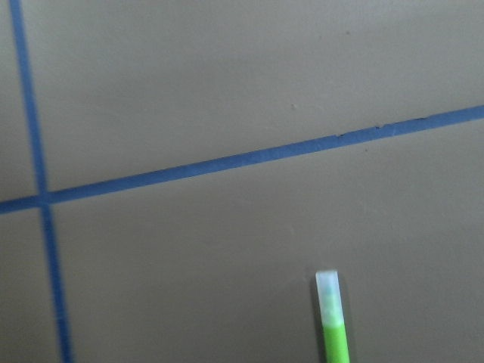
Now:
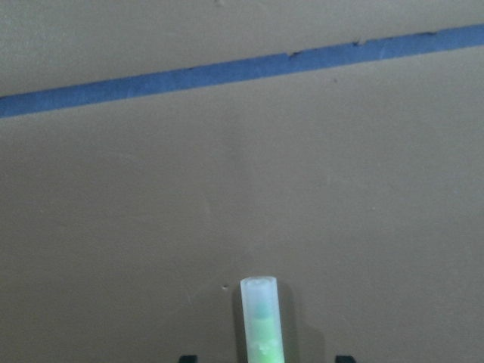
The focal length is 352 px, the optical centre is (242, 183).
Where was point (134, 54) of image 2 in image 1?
[244, 140]
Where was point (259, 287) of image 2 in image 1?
[327, 276]
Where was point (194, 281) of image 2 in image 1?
[287, 274]
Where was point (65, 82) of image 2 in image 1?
[204, 158]
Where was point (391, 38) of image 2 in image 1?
[399, 123]
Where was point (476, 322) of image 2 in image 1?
[459, 293]
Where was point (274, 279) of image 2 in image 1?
[335, 271]
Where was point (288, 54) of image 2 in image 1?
[337, 136]
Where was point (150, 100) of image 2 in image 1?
[255, 167]
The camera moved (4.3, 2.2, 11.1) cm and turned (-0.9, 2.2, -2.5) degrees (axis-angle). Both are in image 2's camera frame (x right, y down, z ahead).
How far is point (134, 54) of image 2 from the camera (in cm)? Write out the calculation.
Same point in image 1: (244, 140)
Lens distortion: small
With the camera's turn undone = (244, 140) rotated by (0.9, -2.2, 2.5) degrees = (232, 134)
Disparity in x = 232 - 134 = 98 px
Pixels from centre = 232 - 242 = -10 px
Depth = (focal length · move right - pixels from centre · move ahead) / disparity = (352 · 4.3 - (-10) · 11.1) / 98 = (1513.6 - (-111)) / 98 = 1624.6 / 98 = 16.6 cm
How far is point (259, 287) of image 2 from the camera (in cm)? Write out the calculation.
Same point in image 1: (327, 276)
Lens distortion: small
With the camera's turn undone = (327, 276) rotated by (0.9, -2.2, 2.5) degrees = (309, 273)
Disparity in x = 309 - 259 = 50 px
Pixels from centre = 309 - 242 = 67 px
Depth = (focal length · move right - pixels from centre · move ahead) / disparity = (352 · 4.3 - 67 · 11.1) / 50 = (1513.6 - 743.7) / 50 = 769.9 / 50 = 15.4 cm
